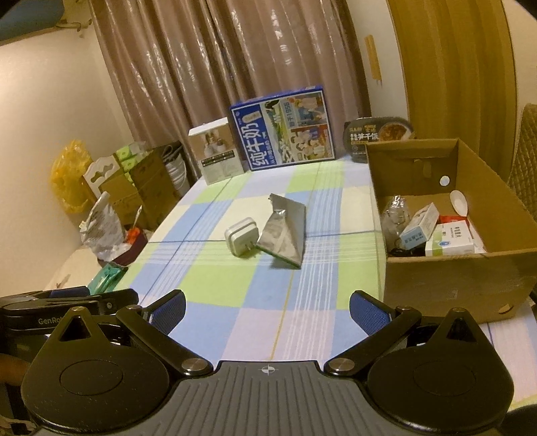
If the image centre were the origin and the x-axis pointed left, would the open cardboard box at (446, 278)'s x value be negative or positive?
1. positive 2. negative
2.
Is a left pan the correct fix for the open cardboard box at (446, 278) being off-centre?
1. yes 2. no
2.
